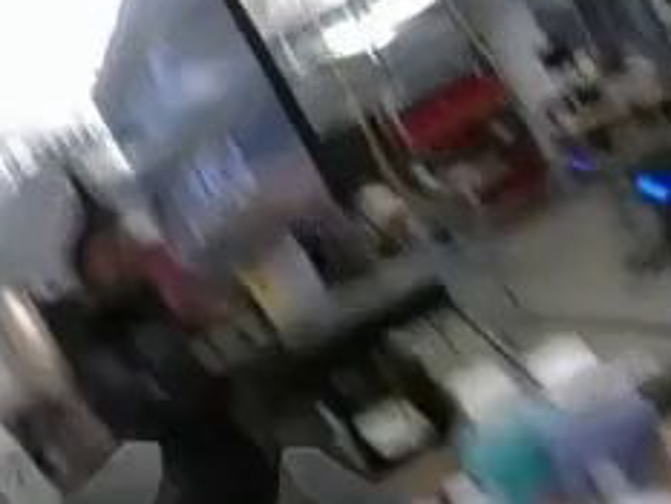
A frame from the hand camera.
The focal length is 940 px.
> what's the real distance the spot at pixel <603, 269> to the spot at pixel <430, 154>
[centimeters] Answer in JSON.
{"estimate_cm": 102}
> depth from camera for the spot at pixel <430, 154>
[centimeters] Answer in JSON.
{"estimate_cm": 498}
> How much distance separates the camera from the spot at pixel <574, 502>, in centimeters? Answer in JSON.
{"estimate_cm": 46}
